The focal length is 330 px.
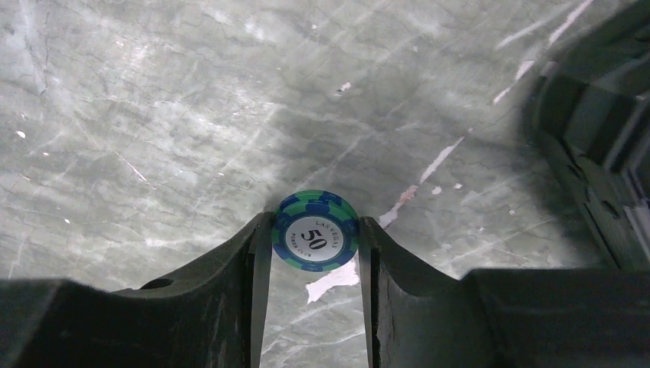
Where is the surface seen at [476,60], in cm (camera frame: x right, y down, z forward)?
(5.0, -4.2, 11.5)

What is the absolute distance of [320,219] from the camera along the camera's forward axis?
0.470ft

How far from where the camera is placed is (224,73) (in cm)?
12.1

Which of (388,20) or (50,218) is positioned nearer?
(388,20)

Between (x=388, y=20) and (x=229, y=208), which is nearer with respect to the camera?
(x=388, y=20)

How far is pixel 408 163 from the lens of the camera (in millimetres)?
136

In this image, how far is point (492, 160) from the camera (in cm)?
13.3

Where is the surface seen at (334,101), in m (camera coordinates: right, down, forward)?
(0.001, -0.030, 0.124)

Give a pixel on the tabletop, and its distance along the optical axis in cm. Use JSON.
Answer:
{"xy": [153, 116], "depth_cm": 13.0}

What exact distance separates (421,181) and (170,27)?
0.361 ft

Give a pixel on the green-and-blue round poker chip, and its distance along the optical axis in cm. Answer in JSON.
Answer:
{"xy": [316, 244], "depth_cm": 15.0}

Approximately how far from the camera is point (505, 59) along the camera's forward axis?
11.4 centimetres

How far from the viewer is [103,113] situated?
0.427 ft

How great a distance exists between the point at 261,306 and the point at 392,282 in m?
0.052

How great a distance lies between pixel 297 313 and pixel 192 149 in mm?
106

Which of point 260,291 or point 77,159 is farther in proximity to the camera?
point 77,159

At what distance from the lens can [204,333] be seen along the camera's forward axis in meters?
0.060

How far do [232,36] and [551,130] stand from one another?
0.106 m

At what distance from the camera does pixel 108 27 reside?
114 mm
